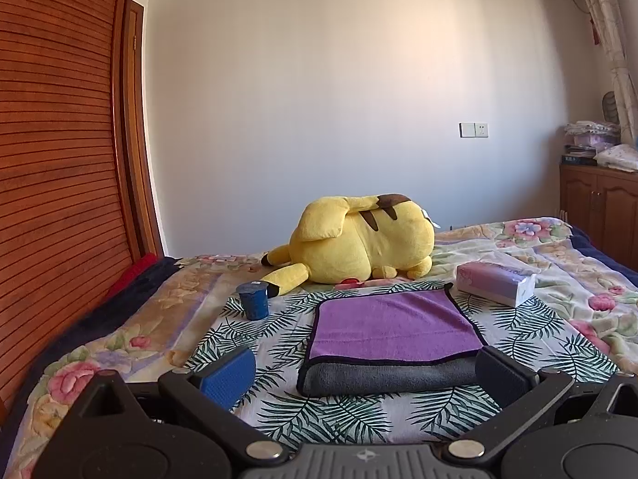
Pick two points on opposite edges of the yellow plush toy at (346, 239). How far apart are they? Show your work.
Real size ≈ 21.8 cm
Edge pixels: (341, 196), (351, 279)
Size in pixels = √((351 − 341)² + (279 − 196)²) = 84 px
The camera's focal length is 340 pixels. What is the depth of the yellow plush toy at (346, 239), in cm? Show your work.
Depth = focal length × real size / size in pixels = 340 × 21.8 / 84 = 88.2 cm
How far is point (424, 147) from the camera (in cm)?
181.4
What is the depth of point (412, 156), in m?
1.829
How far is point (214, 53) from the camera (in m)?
1.552
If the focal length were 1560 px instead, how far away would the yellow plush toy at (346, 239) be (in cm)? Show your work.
Depth = focal length × real size / size in pixels = 1560 × 21.8 / 84 = 404.9 cm
